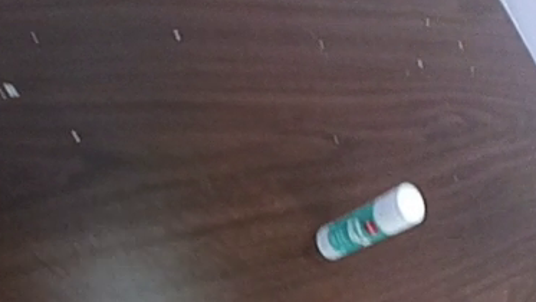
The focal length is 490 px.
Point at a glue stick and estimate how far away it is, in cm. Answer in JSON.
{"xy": [398, 210], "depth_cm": 27.6}
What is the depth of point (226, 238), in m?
0.321
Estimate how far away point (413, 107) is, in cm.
45.5
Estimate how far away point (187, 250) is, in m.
0.306
